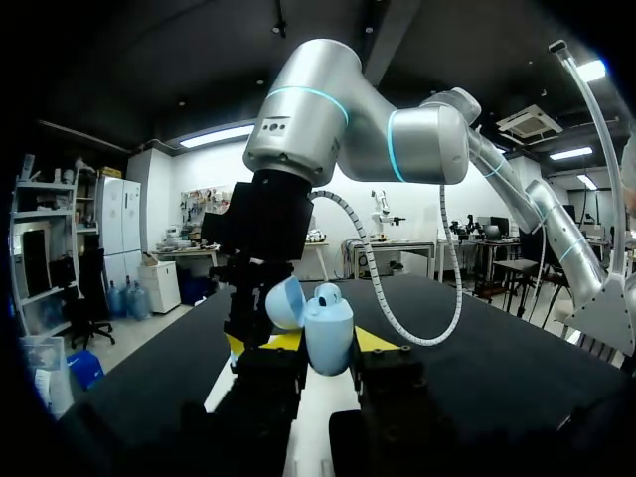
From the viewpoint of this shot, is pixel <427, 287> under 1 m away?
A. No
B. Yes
B
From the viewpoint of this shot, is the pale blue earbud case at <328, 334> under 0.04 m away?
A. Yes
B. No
B
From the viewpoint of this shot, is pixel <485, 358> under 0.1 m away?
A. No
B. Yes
A
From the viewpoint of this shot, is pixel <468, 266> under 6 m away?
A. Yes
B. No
A
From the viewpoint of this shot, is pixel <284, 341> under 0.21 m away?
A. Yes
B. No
A
